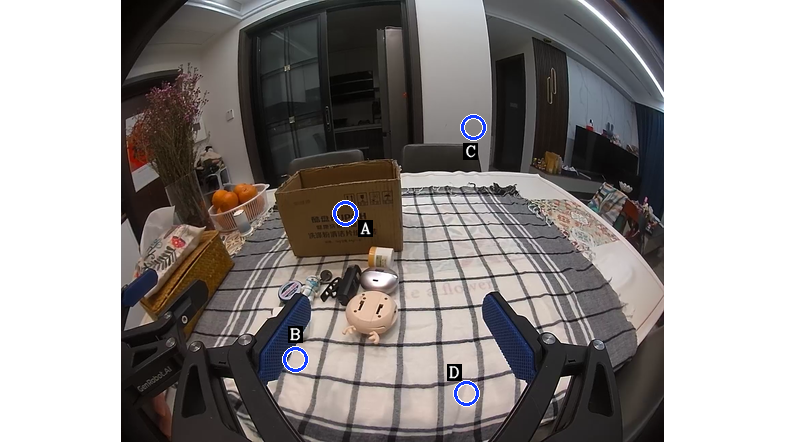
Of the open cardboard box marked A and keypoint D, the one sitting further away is the open cardboard box marked A.
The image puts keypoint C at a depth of 146.0 cm.
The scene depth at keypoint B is 22.4 cm.
